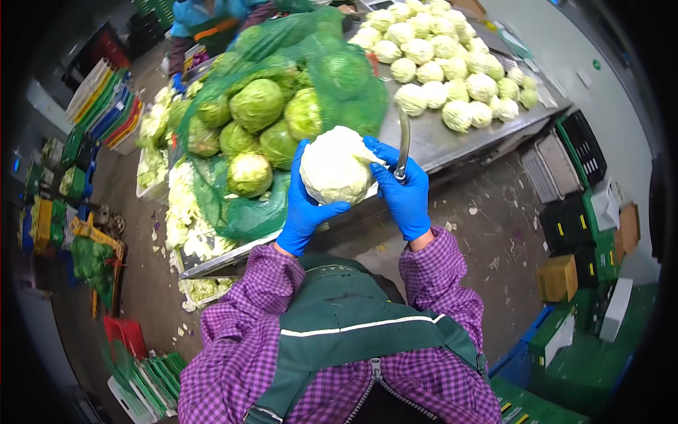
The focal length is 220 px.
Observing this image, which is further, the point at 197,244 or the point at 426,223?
the point at 197,244

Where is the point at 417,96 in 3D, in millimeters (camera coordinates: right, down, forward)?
(299, -415, 680)

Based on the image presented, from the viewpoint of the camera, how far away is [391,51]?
2.395ft

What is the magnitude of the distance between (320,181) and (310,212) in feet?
0.178

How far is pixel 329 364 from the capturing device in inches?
6.86

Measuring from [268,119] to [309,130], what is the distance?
14.8cm

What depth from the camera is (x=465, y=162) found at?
109.5 cm

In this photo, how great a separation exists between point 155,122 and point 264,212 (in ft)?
2.561

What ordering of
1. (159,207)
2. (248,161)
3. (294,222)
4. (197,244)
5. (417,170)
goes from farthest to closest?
1. (159,207)
2. (197,244)
3. (248,161)
4. (294,222)
5. (417,170)

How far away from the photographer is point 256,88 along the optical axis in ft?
1.517

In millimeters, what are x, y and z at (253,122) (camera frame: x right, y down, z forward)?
(-221, -233, 519)

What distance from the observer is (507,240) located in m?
1.358

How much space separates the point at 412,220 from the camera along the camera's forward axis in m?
0.294

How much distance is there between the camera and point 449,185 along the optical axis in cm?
144.7

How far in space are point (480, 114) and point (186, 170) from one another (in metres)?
1.137

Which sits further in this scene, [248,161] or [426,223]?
[248,161]

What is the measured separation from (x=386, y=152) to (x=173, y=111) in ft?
2.899

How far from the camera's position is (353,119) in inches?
21.18

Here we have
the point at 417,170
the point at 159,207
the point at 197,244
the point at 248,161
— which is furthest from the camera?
the point at 159,207

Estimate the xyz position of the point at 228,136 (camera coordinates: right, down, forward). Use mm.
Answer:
(-324, -220, 573)

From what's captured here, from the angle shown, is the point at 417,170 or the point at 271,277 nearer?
the point at 417,170

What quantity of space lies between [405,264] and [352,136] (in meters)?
0.216

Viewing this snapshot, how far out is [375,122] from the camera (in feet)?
1.913
